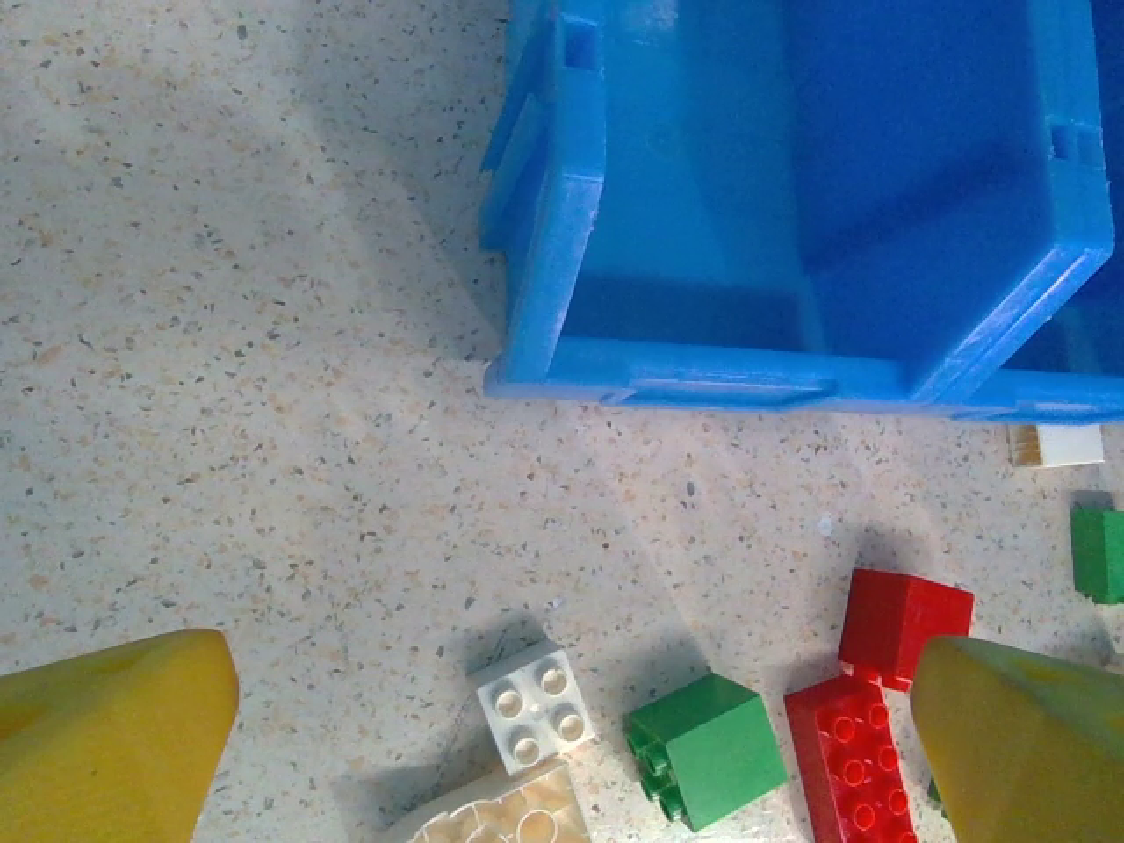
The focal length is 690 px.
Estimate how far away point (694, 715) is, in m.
0.232
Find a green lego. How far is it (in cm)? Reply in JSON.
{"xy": [705, 745], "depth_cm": 22.4}
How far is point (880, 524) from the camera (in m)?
0.292
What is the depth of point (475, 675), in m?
0.233
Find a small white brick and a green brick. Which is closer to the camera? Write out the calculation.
Small white brick: pixel (536, 712), depth ≈ 22.2 cm
Green brick: pixel (1095, 527), depth ≈ 31.3 cm
Comparison: 22.2 < 31.3
Answer: small white brick
